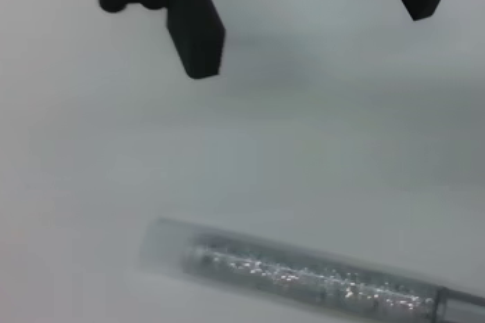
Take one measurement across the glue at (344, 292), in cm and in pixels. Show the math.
Real size ≈ 1.6 cm
Endpoints: (339, 313), (352, 263)
Size in the image = √((352 - 339)² + (313 - 263)²) = 52 px
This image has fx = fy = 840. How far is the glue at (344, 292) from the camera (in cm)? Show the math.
Depth = focal length × real size / size in the image = 840 × 1.6 / 52 = 25.8 cm
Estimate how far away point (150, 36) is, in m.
0.346
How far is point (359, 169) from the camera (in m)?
0.299
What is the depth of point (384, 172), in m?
0.298
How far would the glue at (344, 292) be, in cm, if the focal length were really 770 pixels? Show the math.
Depth = focal length × real size / size in the image = 770 × 1.6 / 52 = 23.7 cm
